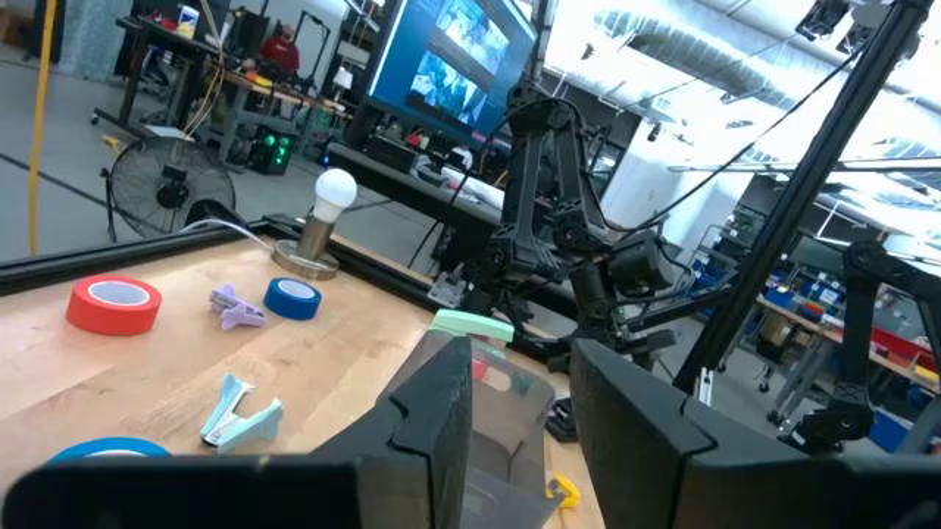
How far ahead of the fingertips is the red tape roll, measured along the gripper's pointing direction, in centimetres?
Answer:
Approximately 25.9 centimetres.
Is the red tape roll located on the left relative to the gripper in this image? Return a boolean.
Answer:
True
